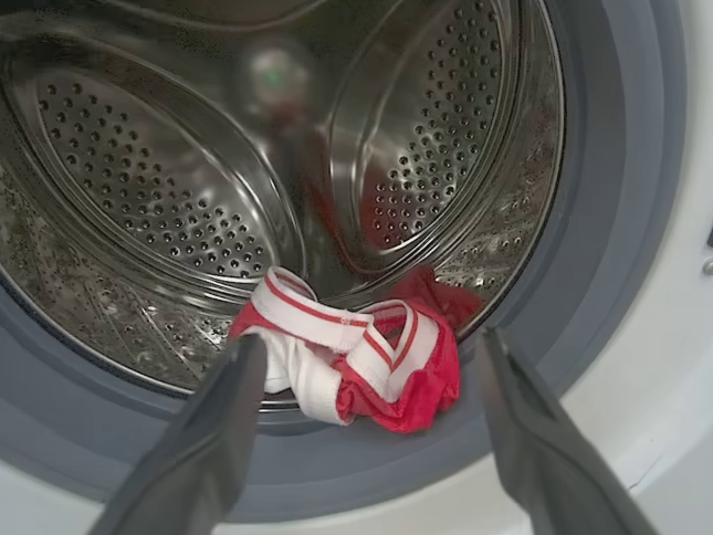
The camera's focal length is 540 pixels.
The gasket at pixel (x=621, y=199) lies at a distance from the spot at (x=680, y=352) of about ten centimetres.
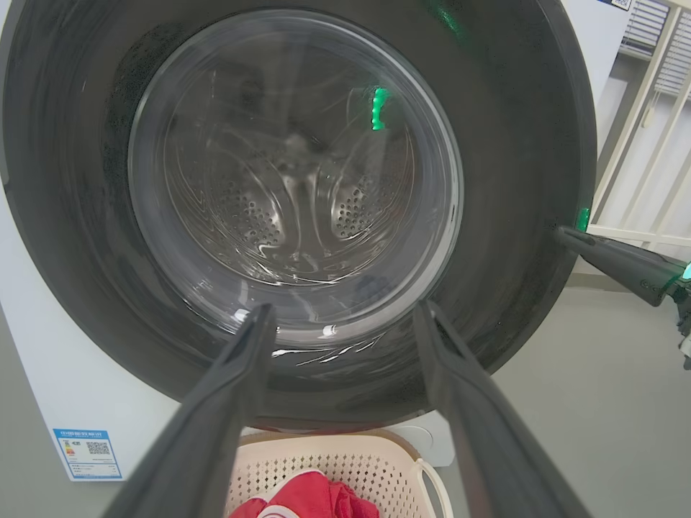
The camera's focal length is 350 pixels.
The spot at (x=367, y=374) lies at a distance from the white railing at pixel (x=688, y=108) of about one hundred eighty-three centimetres.
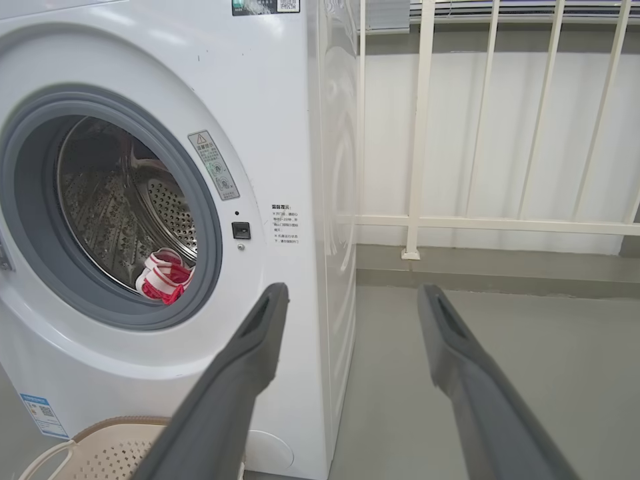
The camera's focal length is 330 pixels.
The spot at (x=379, y=91) lies at a distance from the white railing at pixel (x=515, y=223) of about seventy-two centimetres.
